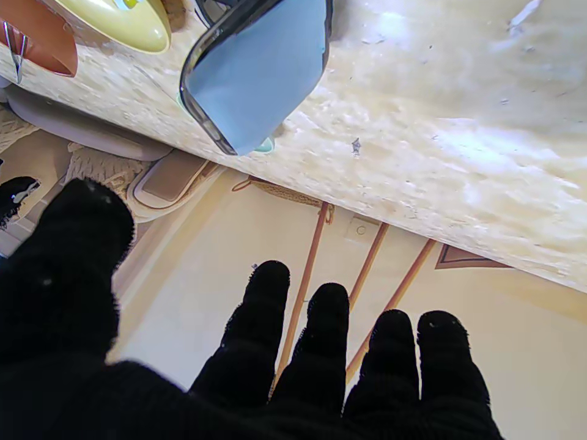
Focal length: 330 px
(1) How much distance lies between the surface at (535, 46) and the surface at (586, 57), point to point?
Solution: 1.8 cm
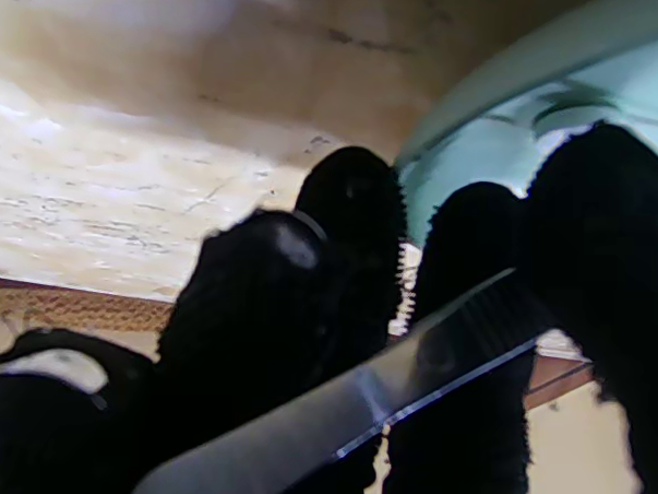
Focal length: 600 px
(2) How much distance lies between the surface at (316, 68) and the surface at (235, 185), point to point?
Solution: 6.0 cm
